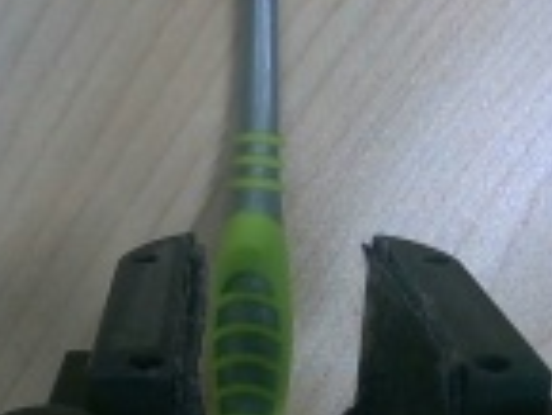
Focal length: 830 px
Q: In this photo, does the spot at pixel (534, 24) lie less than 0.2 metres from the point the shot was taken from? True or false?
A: true
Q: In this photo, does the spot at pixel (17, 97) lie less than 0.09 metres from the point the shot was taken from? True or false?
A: false
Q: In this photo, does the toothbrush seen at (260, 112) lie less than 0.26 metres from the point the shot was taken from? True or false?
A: true
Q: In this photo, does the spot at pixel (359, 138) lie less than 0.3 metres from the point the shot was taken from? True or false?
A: true
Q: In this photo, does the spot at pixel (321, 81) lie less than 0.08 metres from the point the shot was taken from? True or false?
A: false
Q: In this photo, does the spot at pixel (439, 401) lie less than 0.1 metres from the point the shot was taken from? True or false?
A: true
